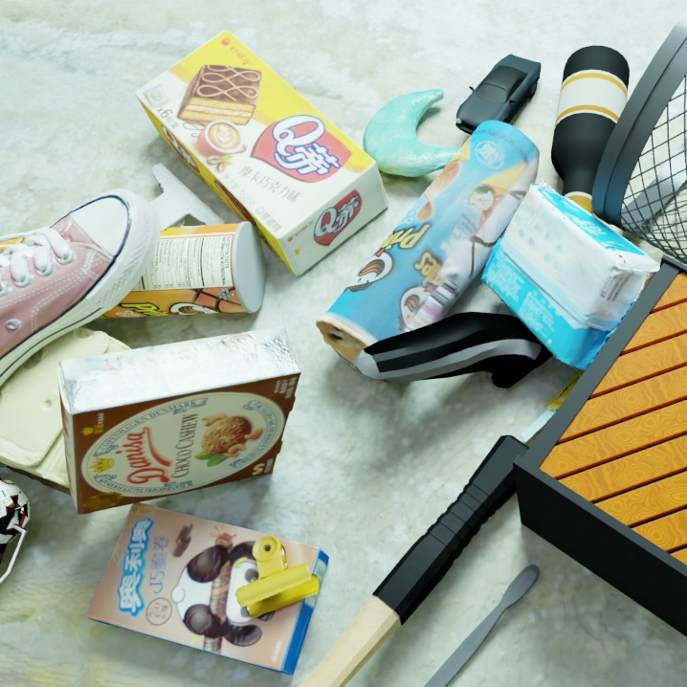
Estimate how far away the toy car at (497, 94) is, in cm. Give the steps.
Edge pixels: (529, 59), (467, 133)
Actual span parallel to the image plane ≈ 8.7 cm
Span in pixels = sqrt((529 - 467)^2 + (133 - 59)^2) = 97 px
Focal length ≈ 880 px
Distance from the camera = focal length * actual span / span in pixels = 880 * 8.7 / 97 = 78.9 cm
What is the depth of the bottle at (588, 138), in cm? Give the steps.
Edge pixels: (603, 45), (574, 202)
Actual span parallel to the image plane ≈ 13.6 cm
Span in pixels = sqrt((603 - 574)^2 + (202 - 45)^2) = 160 px
Distance from the camera = focal length * actual span / span in pixels = 880 * 13.6 / 160 = 74.8 cm
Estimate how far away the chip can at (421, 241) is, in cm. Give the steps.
Edge pixels: (497, 120), (497, 386)
Actual span parallel to the image plane ≈ 21.6 cm
Span in pixels = 386 - 120 = 266 px
Distance from the camera = focal length * actual span / span in pixels = 880 * 21.6 / 266 = 71.5 cm
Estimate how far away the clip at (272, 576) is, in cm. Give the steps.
Edge pixels: (235, 596), (310, 567)
Actual span parallel to the image plane ≈ 5.4 cm
Span in pixels = sqrt((310 - 235)^2 + (596 - 567)^2) = 80 px
Distance from the camera = focal length * actual span / span in pixels = 880 * 5.4 / 80 = 59.4 cm
